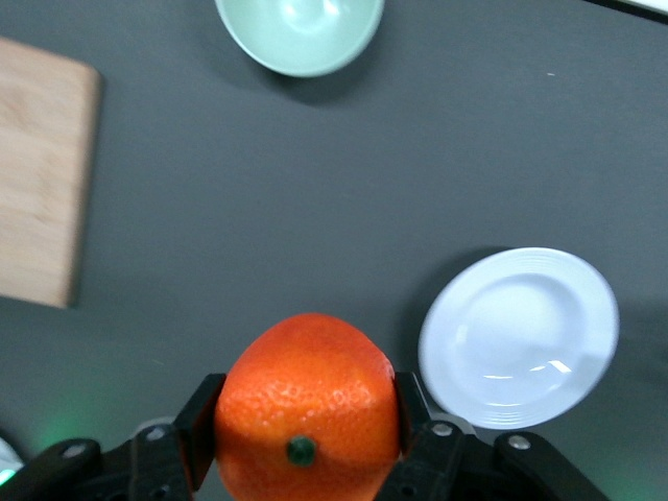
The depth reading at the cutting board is 36.1 centimetres.
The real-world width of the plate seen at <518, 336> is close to 22.4 centimetres.
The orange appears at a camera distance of 12.1 centimetres.
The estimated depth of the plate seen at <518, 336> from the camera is 46.8 centimetres.
